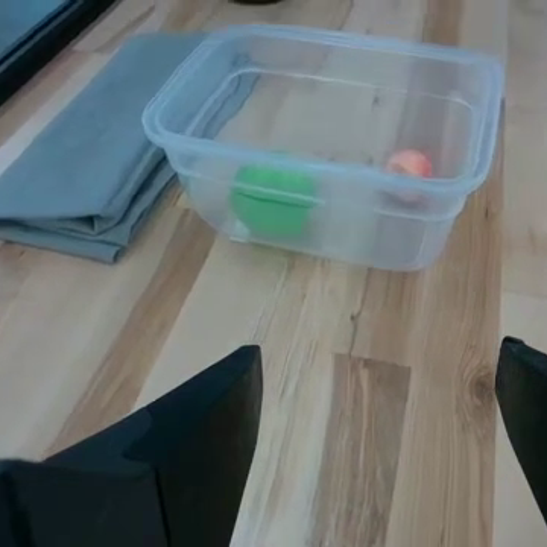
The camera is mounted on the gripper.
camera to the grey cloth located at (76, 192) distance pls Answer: Looking through the camera, the grey cloth located at (76, 192) is about 306 millimetres away.
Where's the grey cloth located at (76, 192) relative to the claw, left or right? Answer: Relative to the end effector, the grey cloth located at (76, 192) falls on the left.
